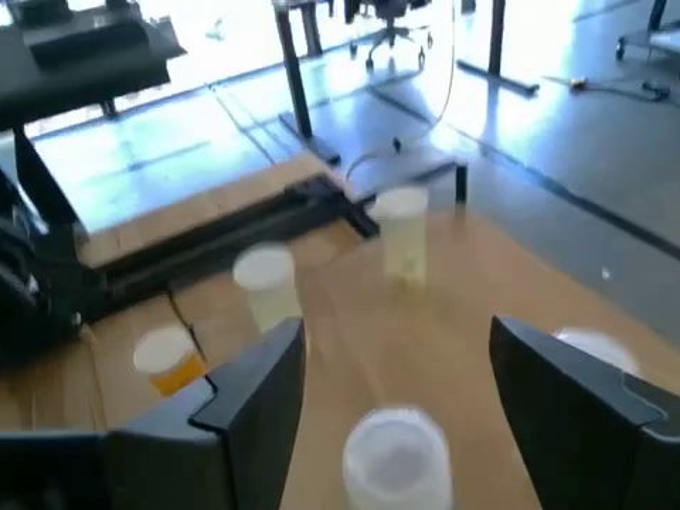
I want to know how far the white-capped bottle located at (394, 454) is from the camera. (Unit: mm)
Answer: 136mm
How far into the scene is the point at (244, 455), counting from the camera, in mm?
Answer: 64mm
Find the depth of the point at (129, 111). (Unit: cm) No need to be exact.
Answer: 346cm
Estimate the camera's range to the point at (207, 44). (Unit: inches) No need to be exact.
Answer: 138in
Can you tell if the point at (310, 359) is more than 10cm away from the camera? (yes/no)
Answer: Yes
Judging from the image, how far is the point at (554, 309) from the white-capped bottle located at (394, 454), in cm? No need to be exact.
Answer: 15cm
